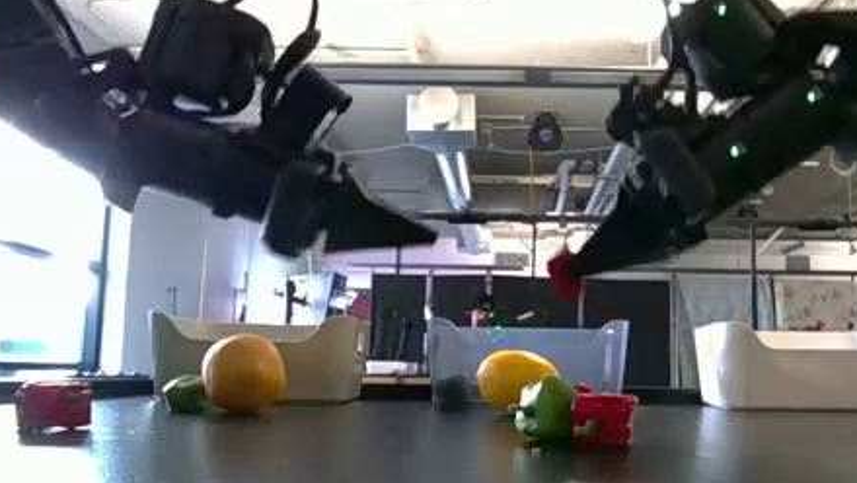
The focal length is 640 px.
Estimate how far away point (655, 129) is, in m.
0.364
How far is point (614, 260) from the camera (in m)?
0.438
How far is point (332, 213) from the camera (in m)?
0.417
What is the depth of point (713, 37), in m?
0.428
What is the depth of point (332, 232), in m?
0.419
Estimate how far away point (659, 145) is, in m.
0.361
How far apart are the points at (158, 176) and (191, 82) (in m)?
0.065
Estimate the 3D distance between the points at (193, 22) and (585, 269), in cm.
30.7
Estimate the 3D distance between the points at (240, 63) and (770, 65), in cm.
35.8
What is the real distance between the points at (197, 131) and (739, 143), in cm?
35.2
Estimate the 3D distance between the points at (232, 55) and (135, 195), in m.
0.116
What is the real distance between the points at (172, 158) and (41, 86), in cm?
8.0
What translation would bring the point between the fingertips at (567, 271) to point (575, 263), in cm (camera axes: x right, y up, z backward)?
0.4, 0.5, 1.1
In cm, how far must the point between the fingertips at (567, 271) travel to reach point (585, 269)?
1.8
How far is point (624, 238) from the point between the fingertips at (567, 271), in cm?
4.9
